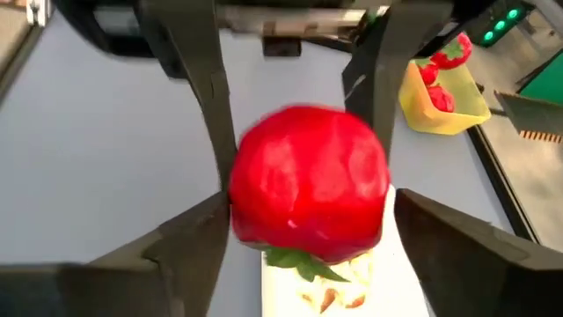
- the spot at pixel (530, 180) camera depth: 2080 millimeters
- the spot at pixel (495, 262) distance from the spot at pixel (412, 80): 520 millimeters
- real distance the spot at pixel (530, 180) to the spot at pixel (80, 128): 2719 millimeters
- depth at the spot at pixel (80, 128): 316 millimeters
- the spot at pixel (412, 80) or the spot at pixel (495, 262) in front: the spot at pixel (495, 262)
- the spot at pixel (173, 54) depth value: 121 millimeters
- distance between the spot at pixel (414, 114) and the spot at pixel (173, 54): 475 millimeters
